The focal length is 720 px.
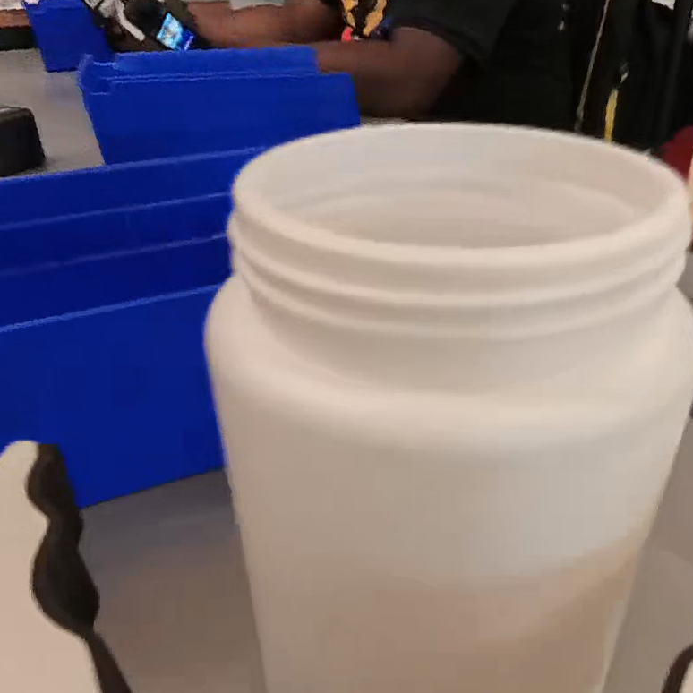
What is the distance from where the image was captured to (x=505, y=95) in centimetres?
128.6

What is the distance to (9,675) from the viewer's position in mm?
73

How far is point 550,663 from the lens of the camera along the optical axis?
108 millimetres

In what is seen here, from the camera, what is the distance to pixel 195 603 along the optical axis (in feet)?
0.961

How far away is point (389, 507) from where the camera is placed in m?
0.091

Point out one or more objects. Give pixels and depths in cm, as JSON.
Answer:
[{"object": "seated person", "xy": [434, 2], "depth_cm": 114.2}, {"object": "blue bin", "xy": [64, 355], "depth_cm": 31.0}]

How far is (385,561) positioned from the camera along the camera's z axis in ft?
0.317

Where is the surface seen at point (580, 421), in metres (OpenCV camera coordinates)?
(0.029, 0.010, 0.086)

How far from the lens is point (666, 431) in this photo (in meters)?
0.096

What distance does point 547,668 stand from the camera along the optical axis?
0.355ft
